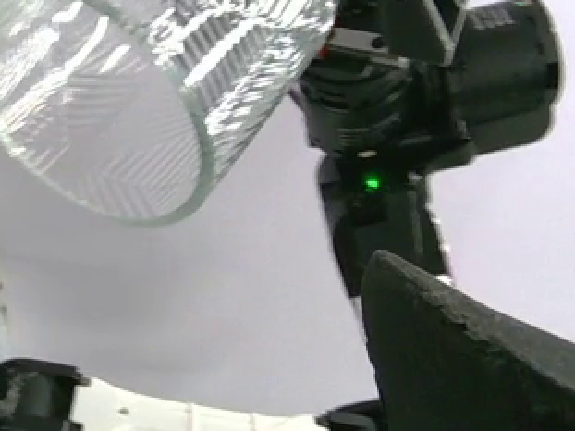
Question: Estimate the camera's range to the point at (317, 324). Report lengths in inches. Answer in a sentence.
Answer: The point at (317, 324) lies at roughly 32.7 inches from the camera.

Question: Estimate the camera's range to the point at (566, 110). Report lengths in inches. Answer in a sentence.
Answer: The point at (566, 110) lies at roughly 30.1 inches from the camera.

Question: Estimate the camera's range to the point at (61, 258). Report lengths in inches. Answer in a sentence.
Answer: The point at (61, 258) lies at roughly 30.6 inches from the camera.

